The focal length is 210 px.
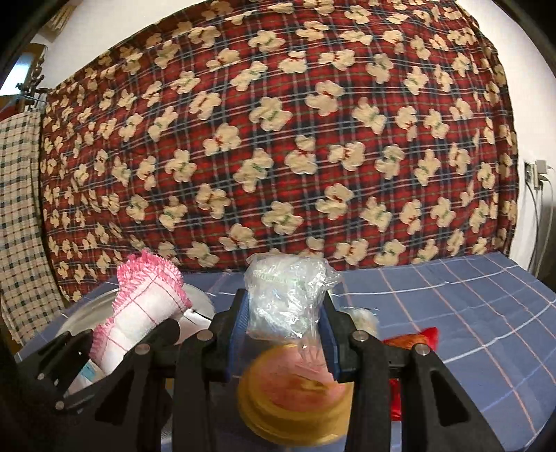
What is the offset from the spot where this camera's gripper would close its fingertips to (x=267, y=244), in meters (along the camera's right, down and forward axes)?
(-0.029, -0.027, 0.321)

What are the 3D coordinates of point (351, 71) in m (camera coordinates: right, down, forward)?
(0.141, -0.331, 0.308)

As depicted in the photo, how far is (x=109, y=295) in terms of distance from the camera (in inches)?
10.98

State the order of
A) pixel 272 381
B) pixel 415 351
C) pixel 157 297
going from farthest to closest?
pixel 272 381 > pixel 157 297 > pixel 415 351

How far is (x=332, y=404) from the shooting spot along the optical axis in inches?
4.87

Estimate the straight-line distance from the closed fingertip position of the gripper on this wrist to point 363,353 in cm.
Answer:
7.1

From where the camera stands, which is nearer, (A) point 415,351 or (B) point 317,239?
(A) point 415,351

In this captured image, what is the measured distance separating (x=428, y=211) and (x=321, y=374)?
437 mm

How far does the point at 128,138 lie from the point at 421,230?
73.4 centimetres

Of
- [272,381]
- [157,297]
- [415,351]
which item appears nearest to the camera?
[415,351]

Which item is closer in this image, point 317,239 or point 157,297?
point 157,297

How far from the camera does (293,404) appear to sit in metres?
0.128

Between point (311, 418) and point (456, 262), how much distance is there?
514 millimetres

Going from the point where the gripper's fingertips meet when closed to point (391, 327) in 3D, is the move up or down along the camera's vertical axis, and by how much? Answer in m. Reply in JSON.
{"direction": "down", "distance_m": 0.092}

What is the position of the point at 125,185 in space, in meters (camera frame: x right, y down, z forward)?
(-0.381, -0.133, 0.414)

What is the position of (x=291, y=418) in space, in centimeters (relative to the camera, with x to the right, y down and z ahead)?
(0.8, 13.0, 11.6)

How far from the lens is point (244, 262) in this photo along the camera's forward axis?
470 mm

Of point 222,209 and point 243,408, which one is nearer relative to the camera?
point 243,408

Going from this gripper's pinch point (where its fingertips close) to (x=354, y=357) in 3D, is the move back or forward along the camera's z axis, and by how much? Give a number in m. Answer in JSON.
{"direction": "back", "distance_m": 0.062}

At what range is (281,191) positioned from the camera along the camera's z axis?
16.04 inches

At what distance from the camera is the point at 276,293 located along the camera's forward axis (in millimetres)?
116

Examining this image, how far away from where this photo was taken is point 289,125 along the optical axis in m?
0.359

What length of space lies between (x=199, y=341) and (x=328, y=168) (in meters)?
0.384

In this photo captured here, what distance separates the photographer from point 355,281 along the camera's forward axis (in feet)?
1.333

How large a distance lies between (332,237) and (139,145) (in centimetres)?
48.9

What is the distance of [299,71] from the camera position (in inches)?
12.63

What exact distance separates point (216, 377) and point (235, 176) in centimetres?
37.9
